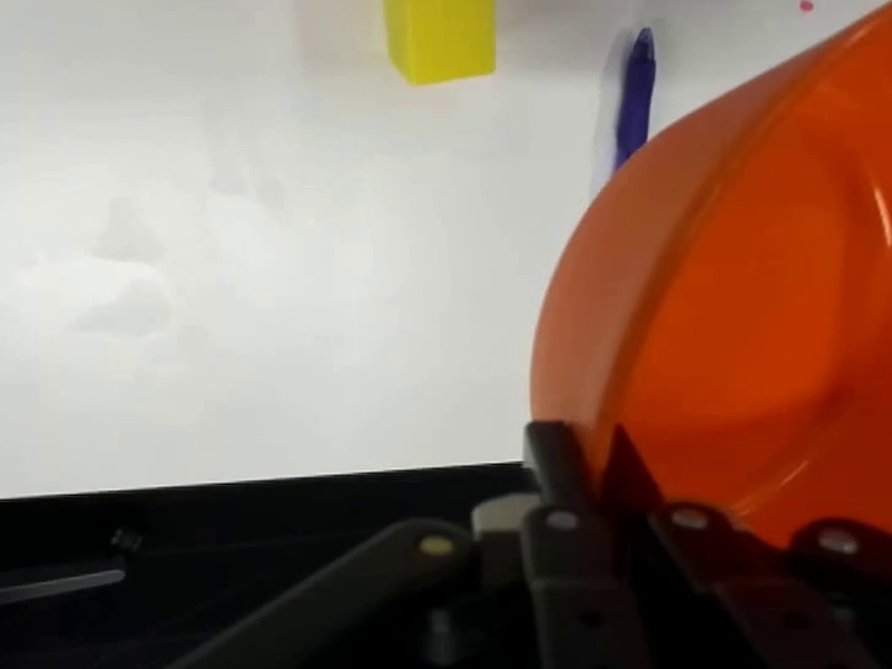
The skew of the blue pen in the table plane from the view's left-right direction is 88 deg.
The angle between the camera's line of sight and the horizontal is 52 deg.
